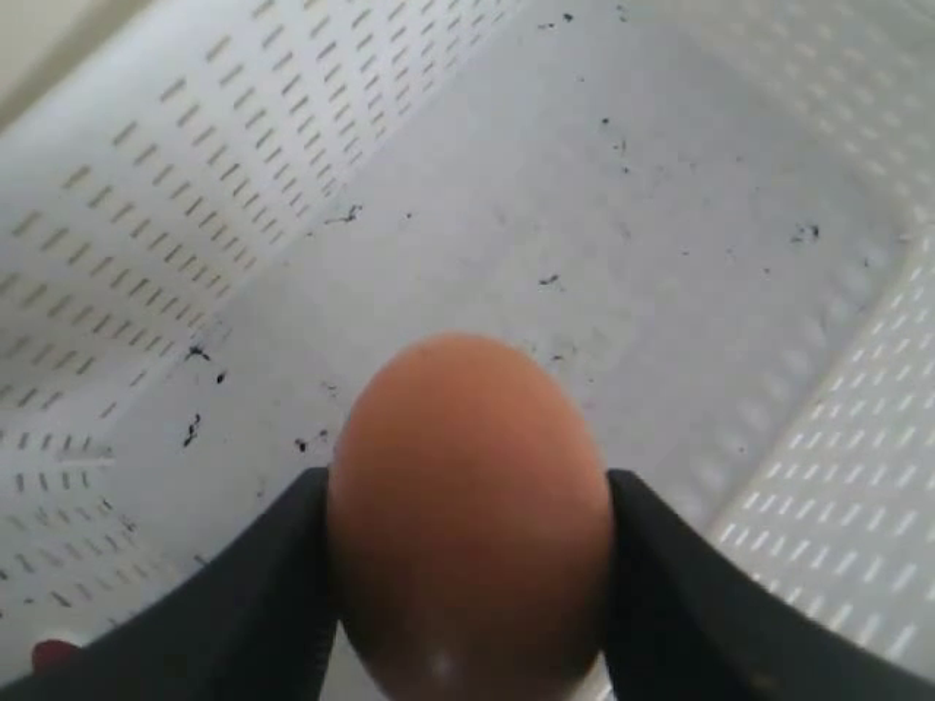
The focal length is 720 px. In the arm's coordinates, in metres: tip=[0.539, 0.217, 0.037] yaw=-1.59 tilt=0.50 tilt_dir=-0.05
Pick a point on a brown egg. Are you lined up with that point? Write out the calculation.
Brown egg: pixel (468, 511)
Where the gripper would land: (473, 524)
Gap right in the image ≈ -0.002 m
Gap up in the image ≈ 0.006 m
Image right, in the arm's axes = (cos(yaw), sin(yaw)) = (cos(-1.59), sin(-1.59)) = (-0.019, -1.000)
Image up, in the arm's axes = (-sin(yaw), cos(yaw)) = (1.000, -0.019)
Move = gap right × image right + gap up × image up = -0.002 × (-0.019, -1.000) + 0.006 × (1.000, -0.019) = (0.006, 0.002) m
New position = tip + move = (0.539, 0.217) + (0.006, 0.002) = (0.545, 0.219) m
Length of the move = √(0.006² + 0.002²) = 0.006 m
Lined up (within 0.02 m)? 0.006 < 0.02, so yes
